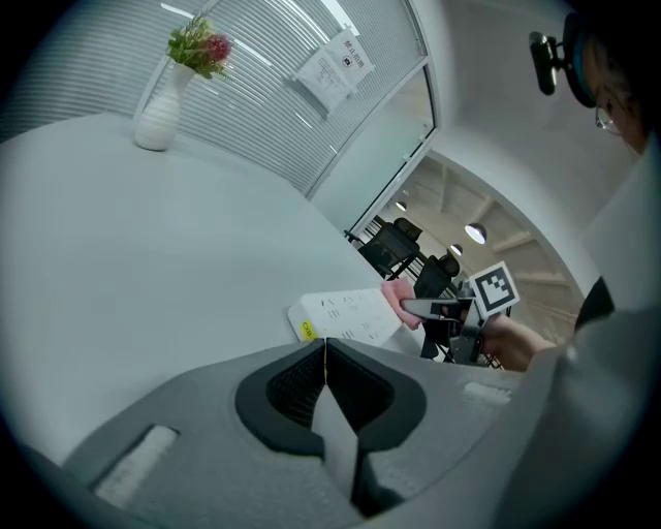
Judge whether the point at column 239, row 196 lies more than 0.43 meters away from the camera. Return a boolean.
false
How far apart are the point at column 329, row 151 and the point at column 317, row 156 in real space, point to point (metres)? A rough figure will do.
As the crow flies, the point at column 329, row 151 to the point at column 317, row 156 is 0.11 meters.
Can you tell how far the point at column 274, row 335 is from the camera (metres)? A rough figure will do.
The camera is separated from the point at column 274, row 335 by 0.13 meters.
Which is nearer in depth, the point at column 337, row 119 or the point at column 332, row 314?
Of the point at column 337, row 119 and the point at column 332, row 314, the camera is closer to the point at column 332, row 314.
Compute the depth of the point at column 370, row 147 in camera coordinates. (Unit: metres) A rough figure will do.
In this image, the depth of the point at column 370, row 147 is roughly 1.25 meters.
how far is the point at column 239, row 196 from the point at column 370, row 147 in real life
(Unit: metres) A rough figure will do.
The Euclidean distance from the point at column 370, row 147 to the point at column 239, row 196 measures 1.46 meters.
